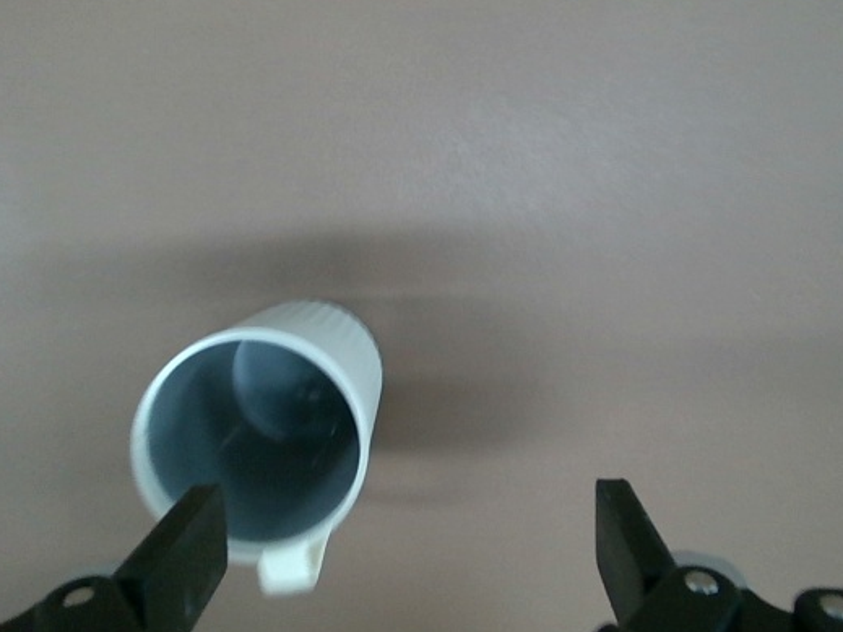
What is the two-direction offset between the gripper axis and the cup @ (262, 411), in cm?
Left: 8.3 cm / down: 3.1 cm.
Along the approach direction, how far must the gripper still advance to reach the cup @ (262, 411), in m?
0.148 m.
